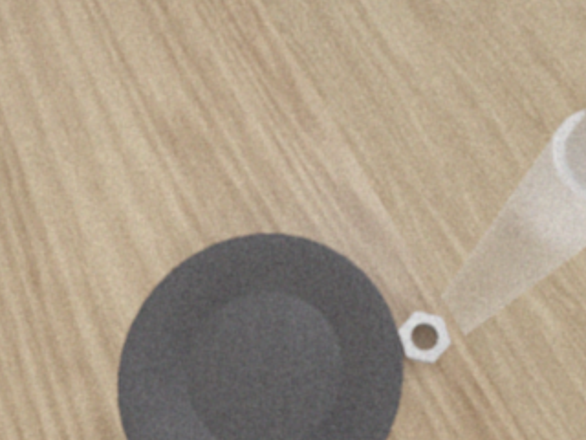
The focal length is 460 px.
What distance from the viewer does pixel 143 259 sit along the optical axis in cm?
37.8

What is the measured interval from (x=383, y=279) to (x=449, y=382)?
89 mm

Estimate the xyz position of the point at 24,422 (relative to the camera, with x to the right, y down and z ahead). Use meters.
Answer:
(-0.187, 0.144, 0.340)

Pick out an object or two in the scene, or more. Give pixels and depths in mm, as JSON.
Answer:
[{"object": "plate", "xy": [262, 374], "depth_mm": 325}, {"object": "nut", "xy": [433, 329], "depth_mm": 315}]

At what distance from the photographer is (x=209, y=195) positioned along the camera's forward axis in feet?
1.289

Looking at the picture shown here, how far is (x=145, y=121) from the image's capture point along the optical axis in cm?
43.0

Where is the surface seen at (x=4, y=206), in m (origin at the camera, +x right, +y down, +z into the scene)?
(-0.230, -0.009, 0.414)

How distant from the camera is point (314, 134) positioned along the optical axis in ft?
1.322

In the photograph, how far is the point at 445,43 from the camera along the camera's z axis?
1249 mm

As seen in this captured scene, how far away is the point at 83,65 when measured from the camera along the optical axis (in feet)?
1.518

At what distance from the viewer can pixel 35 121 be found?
17.47 inches

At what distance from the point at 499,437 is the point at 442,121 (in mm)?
984

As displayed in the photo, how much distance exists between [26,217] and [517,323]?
905 mm

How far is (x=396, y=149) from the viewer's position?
1.141 meters
